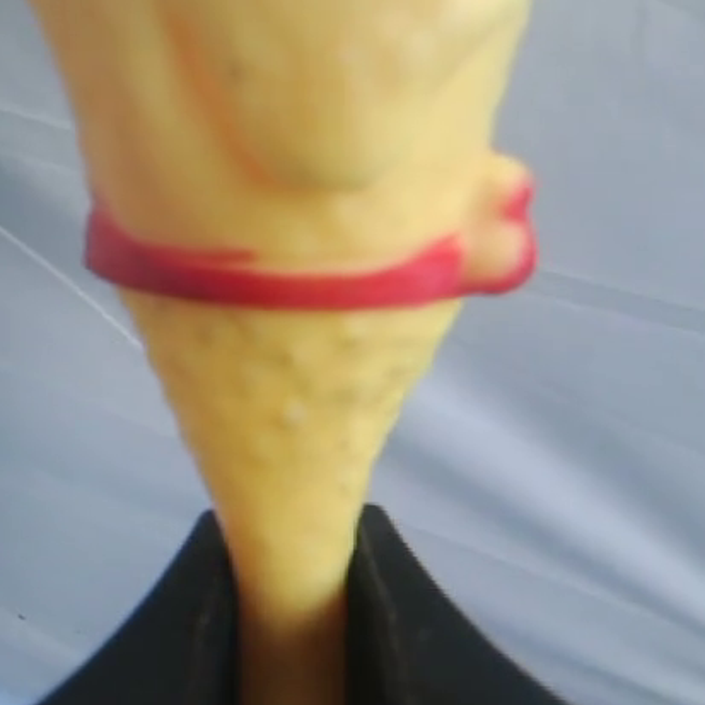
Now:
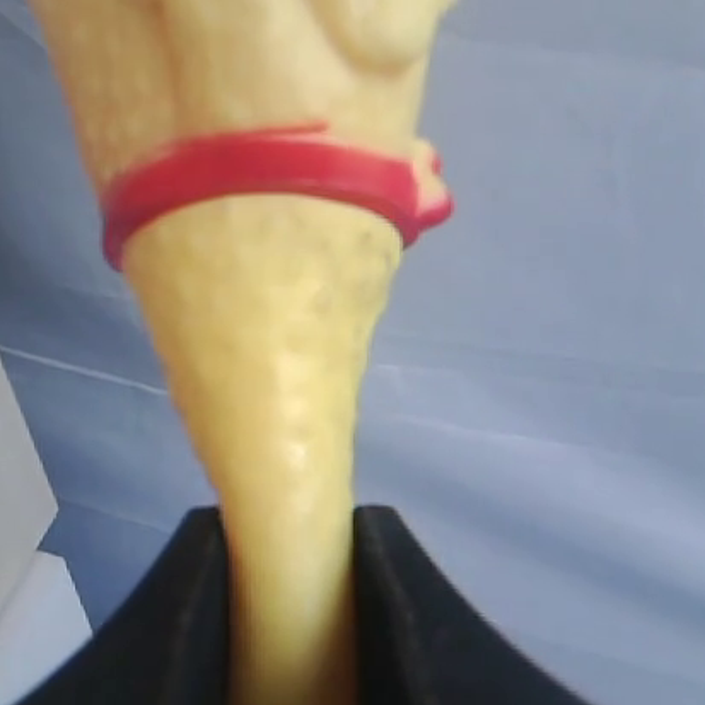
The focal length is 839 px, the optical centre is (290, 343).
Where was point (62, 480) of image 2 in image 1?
out of view
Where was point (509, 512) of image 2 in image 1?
hidden
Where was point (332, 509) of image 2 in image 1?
moved
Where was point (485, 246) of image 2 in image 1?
hidden
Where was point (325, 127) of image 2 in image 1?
moved
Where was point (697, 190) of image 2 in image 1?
[506, 72]
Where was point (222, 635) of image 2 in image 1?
on the gripper
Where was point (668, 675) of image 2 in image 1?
hidden
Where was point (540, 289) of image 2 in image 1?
hidden
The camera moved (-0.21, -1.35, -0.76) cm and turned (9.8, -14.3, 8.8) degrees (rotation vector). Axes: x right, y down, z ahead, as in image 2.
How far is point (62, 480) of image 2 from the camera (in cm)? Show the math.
Same point in image 1: out of view, so can't triangulate
Depth by eye: about 83.7 cm
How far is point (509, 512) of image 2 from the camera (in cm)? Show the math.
Same point in image 1: hidden, so can't triangulate
Depth by eye: about 61.9 cm
